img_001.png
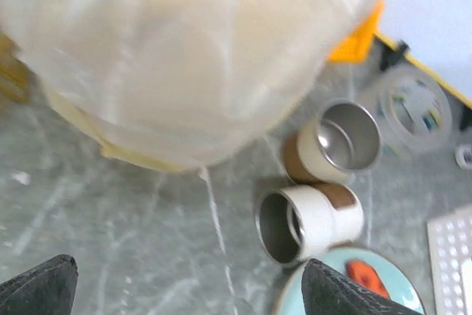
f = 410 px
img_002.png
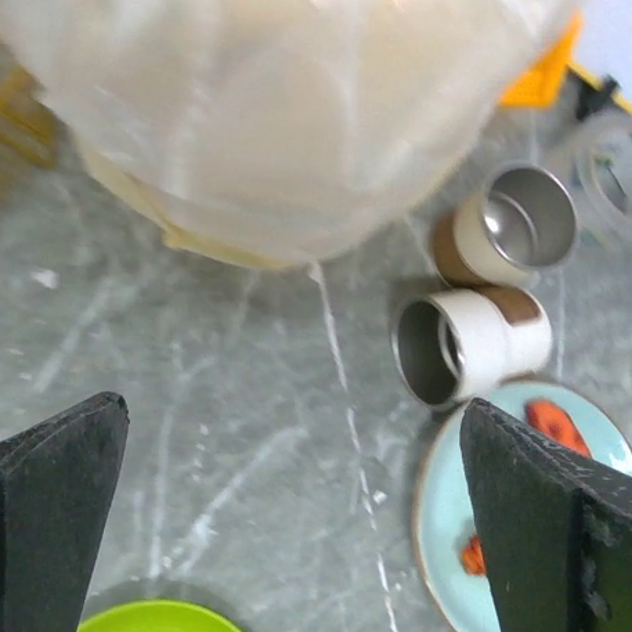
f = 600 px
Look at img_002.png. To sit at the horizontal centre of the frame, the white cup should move left.
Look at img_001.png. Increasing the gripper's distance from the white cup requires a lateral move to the left.
